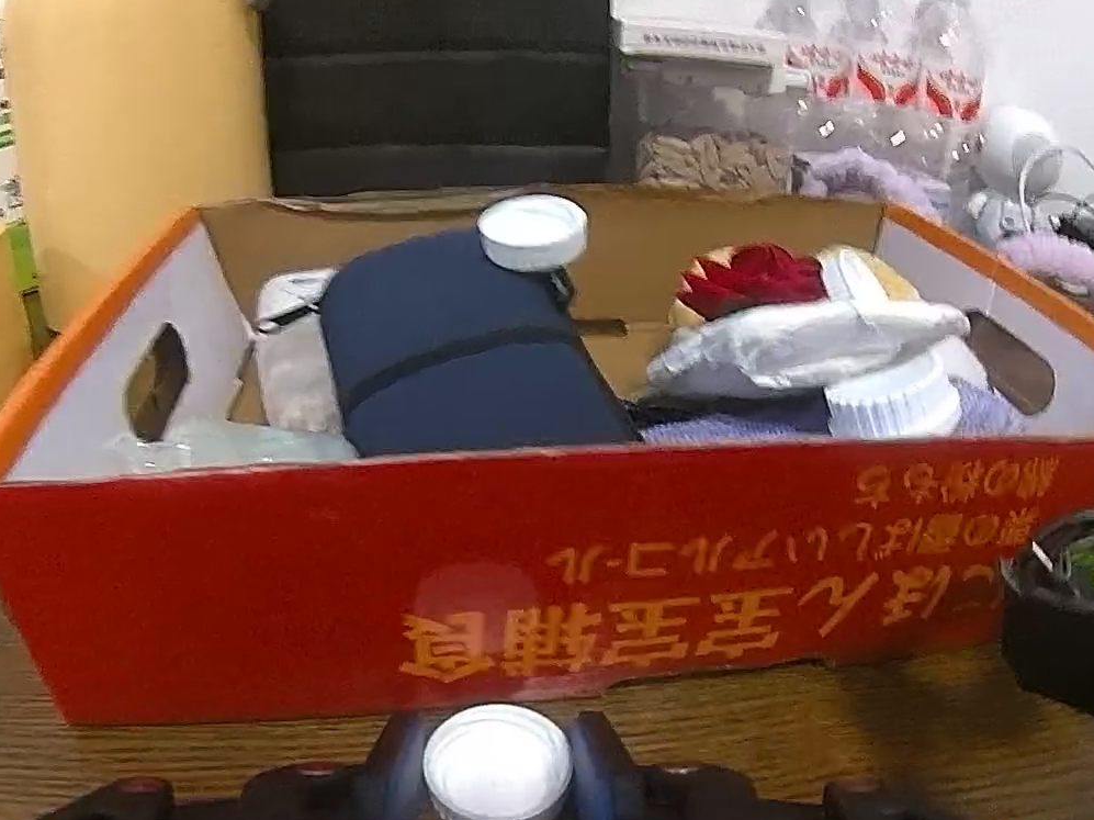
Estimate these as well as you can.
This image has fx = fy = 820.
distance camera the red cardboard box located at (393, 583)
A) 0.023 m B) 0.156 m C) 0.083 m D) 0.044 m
B)
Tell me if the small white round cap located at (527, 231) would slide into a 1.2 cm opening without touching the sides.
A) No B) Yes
A)
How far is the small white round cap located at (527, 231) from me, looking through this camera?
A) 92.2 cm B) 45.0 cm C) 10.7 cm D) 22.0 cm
D)
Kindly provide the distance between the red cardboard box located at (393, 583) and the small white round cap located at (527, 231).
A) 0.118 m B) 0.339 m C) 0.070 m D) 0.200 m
A)
